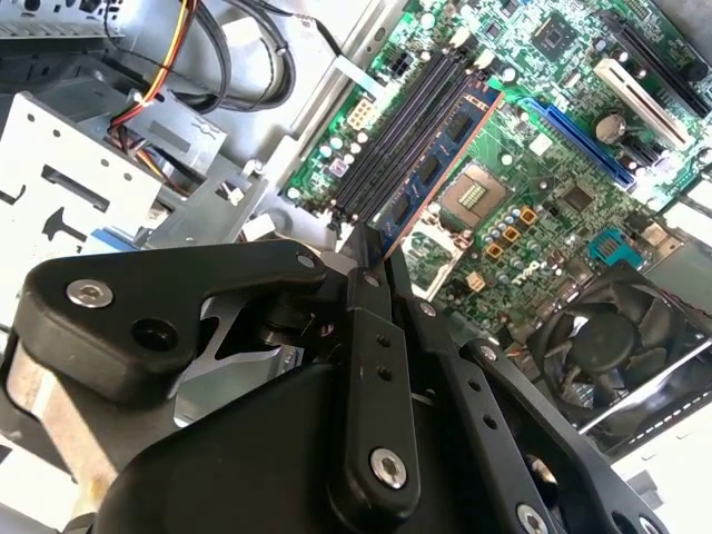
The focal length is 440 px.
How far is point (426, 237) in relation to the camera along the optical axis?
1.156ft

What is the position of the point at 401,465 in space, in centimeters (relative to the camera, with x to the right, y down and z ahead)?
(0.7, 2.9, 6.4)

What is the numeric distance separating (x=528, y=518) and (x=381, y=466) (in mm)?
23

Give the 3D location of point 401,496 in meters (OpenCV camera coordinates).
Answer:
(0.006, 0.031, 0.059)

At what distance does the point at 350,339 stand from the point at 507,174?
0.915ft

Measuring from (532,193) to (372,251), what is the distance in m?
0.240

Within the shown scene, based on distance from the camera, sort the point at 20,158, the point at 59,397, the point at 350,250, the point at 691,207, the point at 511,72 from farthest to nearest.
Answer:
the point at 691,207 > the point at 511,72 > the point at 20,158 > the point at 350,250 > the point at 59,397

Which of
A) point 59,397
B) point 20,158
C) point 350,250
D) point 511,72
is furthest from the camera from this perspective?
point 511,72

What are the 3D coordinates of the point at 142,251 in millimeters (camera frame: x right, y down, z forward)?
(-41, -3, 84)

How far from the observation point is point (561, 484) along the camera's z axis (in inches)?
3.48

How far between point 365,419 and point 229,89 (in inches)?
11.81

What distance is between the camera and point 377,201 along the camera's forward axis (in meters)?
0.334

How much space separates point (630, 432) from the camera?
0.825 feet

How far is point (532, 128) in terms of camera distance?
1.022ft

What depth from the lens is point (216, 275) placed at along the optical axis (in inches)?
3.46

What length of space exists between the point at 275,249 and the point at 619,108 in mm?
301

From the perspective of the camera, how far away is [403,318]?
0.379 feet

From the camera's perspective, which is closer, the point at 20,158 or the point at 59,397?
the point at 59,397

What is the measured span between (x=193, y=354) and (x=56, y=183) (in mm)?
161

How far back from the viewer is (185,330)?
0.073 metres

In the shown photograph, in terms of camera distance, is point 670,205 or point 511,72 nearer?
point 511,72

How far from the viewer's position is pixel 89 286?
7.1 cm

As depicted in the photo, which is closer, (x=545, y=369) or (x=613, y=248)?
(x=545, y=369)
